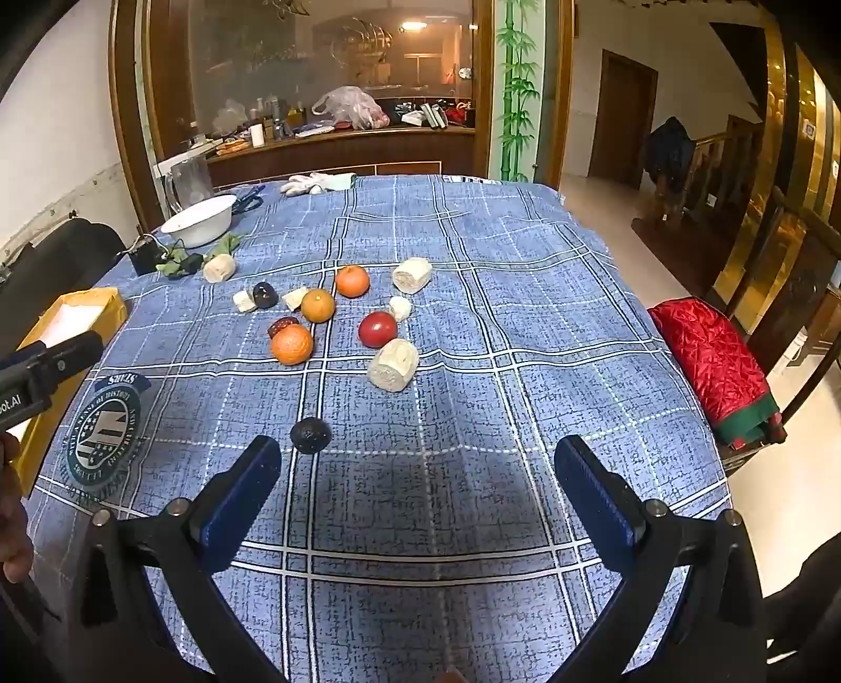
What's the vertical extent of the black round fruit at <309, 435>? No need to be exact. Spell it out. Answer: eighteen millimetres
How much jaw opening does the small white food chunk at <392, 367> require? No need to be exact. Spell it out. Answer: thirty millimetres
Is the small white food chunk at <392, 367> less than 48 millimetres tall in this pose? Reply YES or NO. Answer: YES
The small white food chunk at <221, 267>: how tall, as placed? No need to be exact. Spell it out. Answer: twenty-nine millimetres
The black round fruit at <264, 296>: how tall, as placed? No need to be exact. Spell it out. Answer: twenty-one millimetres
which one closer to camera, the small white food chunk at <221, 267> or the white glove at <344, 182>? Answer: the small white food chunk
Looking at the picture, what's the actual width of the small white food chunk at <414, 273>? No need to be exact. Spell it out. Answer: forty-two millimetres
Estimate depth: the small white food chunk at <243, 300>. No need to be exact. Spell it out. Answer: two hundred ninety-seven millimetres
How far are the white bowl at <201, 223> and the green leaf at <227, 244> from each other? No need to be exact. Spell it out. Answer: sixty-seven millimetres
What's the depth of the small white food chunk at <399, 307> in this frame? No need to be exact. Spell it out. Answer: two hundred ninety-two millimetres
